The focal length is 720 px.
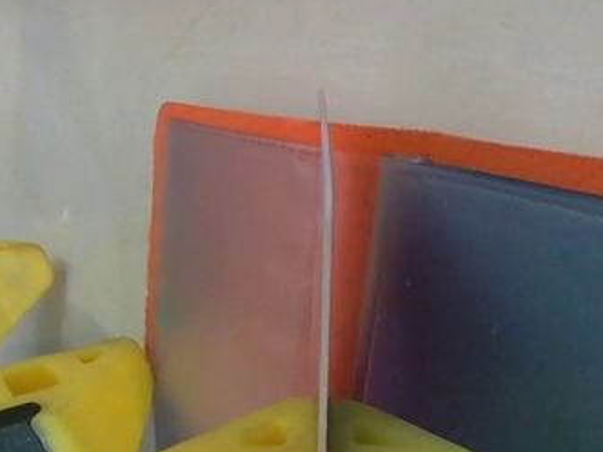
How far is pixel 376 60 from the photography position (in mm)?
132

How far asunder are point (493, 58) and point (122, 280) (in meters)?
0.136

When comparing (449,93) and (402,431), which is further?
(449,93)

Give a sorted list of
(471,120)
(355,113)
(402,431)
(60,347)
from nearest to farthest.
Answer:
(402,431) → (471,120) → (355,113) → (60,347)

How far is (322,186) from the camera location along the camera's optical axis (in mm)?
128

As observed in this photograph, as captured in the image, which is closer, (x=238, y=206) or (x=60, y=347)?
(x=238, y=206)

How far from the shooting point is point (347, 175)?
126 mm

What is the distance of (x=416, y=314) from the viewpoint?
0.112 m

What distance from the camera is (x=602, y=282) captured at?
0.086 meters

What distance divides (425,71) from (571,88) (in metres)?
0.028

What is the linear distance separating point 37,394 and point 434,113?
0.318 ft

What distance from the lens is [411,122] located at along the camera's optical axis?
126 millimetres

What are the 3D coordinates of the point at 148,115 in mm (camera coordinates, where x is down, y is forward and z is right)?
(-31, 198, -43)

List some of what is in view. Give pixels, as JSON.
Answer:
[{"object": "credit card", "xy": [326, 273]}]

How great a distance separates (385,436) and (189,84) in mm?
122

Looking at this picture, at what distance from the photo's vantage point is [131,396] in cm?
16.4

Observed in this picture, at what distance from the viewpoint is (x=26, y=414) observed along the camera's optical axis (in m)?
0.138

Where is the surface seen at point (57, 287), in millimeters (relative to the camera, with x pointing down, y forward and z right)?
(21, 248, -84)
